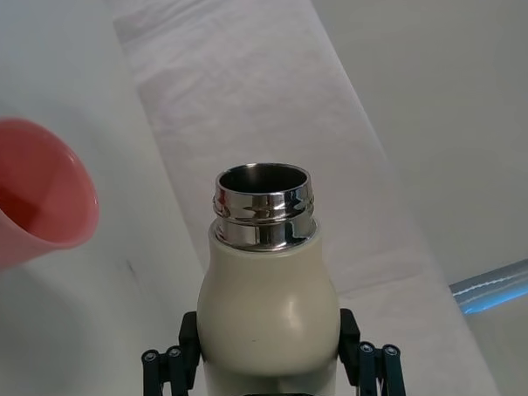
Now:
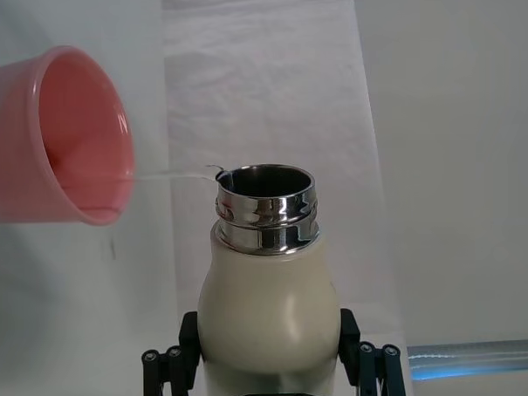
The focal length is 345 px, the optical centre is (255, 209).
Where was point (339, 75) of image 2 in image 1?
[301, 43]
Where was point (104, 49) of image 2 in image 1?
[70, 99]
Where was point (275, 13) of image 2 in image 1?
[223, 7]
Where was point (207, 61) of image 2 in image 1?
[176, 75]
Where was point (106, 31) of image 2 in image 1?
[68, 84]
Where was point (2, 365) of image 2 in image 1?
[52, 383]
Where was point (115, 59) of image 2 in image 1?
[84, 105]
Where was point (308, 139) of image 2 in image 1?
[289, 114]
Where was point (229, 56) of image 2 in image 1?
[194, 62]
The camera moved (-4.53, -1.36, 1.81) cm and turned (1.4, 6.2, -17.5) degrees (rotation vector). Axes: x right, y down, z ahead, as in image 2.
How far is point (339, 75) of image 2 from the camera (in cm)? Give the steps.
Same point in image 1: (301, 43)
Lens distortion: small
Corrected for the turn = (301, 43) rotated by (-1.4, -6.2, 17.5) degrees = (309, 71)
Disparity in x = 309 - 339 = -30 px
Pixels from centre = 309 - 255 = 54 px
Depth = (focal length · move right - pixels from centre · move ahead) / disparity = (345 · (-4.53) - 54 · 1.81) / (-30) = (-1562.85 - 97.74) / (-30) = -1660.59 / (-30) = 55.4 cm
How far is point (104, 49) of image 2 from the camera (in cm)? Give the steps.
Same point in image 1: (70, 99)
Lens distortion: small
Corrected for the turn = (70, 99) rotated by (-1.4, -6.2, 17.5) degrees = (65, 43)
Disparity in x = 65 - 104 = -39 px
Pixels from centre = 65 - 255 = -190 px
Depth = (focal length · move right - pixels from centre · move ahead) / disparity = (345 · (-4.53) - (-190) · 1.81) / (-39) = (-1562.85 - (-343.9)) / (-39) = -1218.95 / (-39) = 31.3 cm
